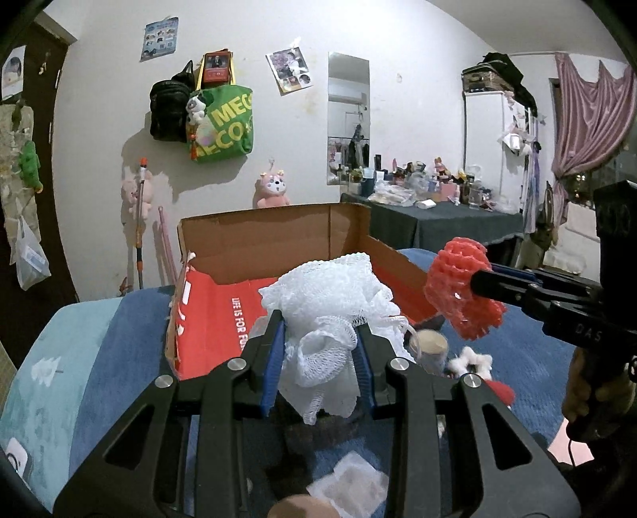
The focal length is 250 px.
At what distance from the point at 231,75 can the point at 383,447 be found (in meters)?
1.379

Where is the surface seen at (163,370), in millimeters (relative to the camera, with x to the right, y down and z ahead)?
(-189, 144, 236)

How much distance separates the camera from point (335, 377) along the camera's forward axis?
0.108m

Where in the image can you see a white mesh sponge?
(327, 303)

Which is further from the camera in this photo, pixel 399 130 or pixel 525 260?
pixel 525 260

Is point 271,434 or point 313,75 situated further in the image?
point 313,75

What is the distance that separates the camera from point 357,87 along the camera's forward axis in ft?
4.149

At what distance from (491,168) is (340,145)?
126.7cm

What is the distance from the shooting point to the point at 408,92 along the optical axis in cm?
138.8

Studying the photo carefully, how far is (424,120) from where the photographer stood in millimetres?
1513

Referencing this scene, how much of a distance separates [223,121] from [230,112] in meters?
0.052

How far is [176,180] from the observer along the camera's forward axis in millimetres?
1099

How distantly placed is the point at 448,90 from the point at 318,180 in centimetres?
143.3

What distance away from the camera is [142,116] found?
0.893 m

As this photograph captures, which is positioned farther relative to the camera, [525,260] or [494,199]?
[525,260]

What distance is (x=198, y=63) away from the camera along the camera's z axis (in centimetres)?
89.0

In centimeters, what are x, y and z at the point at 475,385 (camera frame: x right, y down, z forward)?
(5.1, 4.2, 5.9)

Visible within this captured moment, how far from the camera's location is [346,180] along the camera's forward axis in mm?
1466
